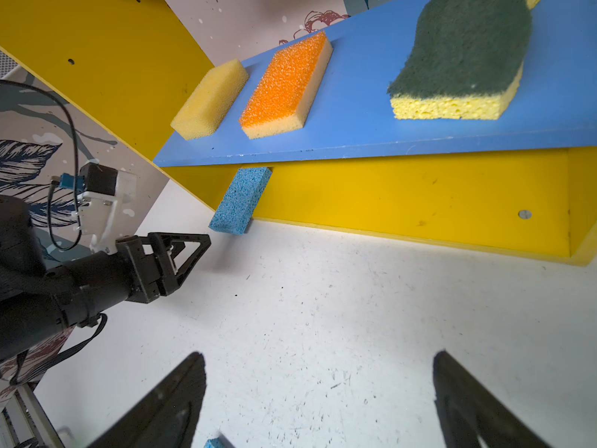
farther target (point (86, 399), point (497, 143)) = Point (86, 399).
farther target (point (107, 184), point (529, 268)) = Point (107, 184).
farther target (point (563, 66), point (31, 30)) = Point (31, 30).
